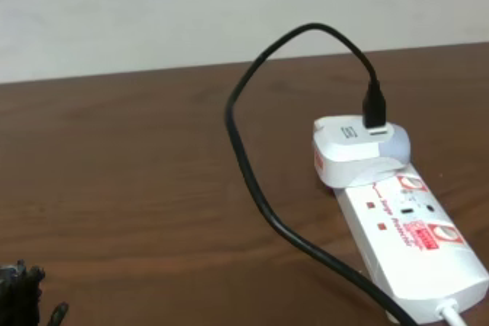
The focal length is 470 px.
If the white adapter at (358, 149) slid a bit rightward in the camera's view, would the room between it and the gripper become larger or smaller?
[A] larger [B] smaller
A
Suppose two grippers wait at opposite side edges of the image. Which one, right or left, has the shorter reach to the white adapter at (358, 149)?
[A] right [B] left
A
In a selfie-style mirrored version of this photo, is the socket at (414, 240) on the right side?
[A] no [B] yes
A
Is the socket at (414, 240) inside a full-height crop that spans from the image's right edge to the gripper?
[A] no [B] yes
B
